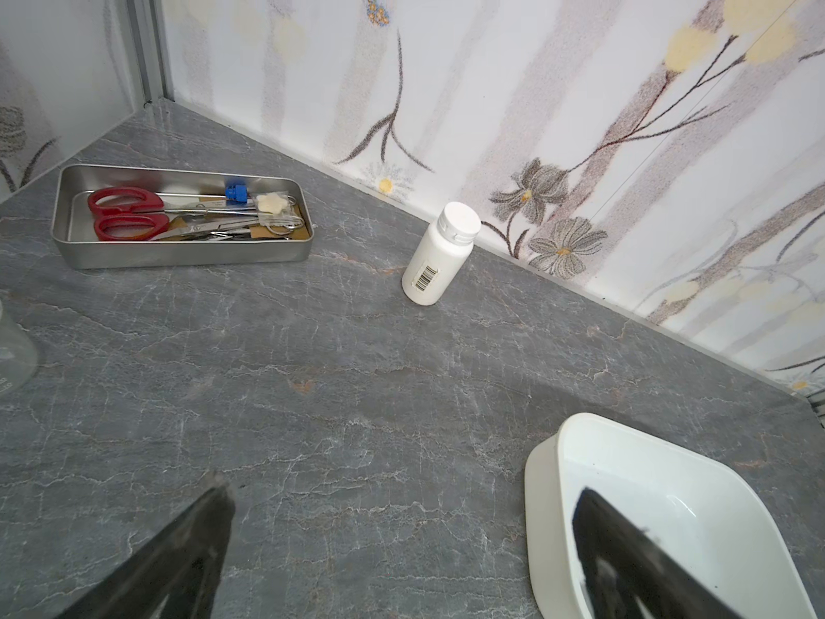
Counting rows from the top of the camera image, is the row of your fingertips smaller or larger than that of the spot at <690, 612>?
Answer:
smaller
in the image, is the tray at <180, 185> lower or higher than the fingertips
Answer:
higher
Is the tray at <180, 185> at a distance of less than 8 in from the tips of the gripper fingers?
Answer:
no
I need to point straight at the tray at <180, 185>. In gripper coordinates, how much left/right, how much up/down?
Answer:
left: 8.5 in; up: 1.3 in
